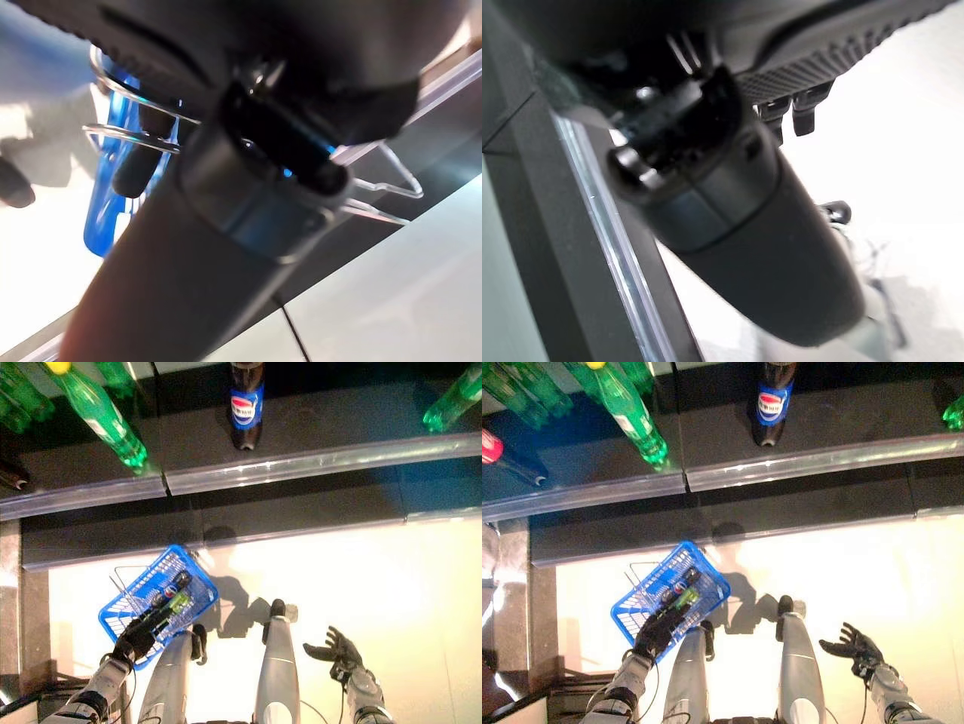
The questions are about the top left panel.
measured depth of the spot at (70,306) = 55.6 cm
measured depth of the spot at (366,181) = 48.0 cm
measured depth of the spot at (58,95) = 37.2 cm
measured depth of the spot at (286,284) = 56.1 cm
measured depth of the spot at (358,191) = 48.7 cm
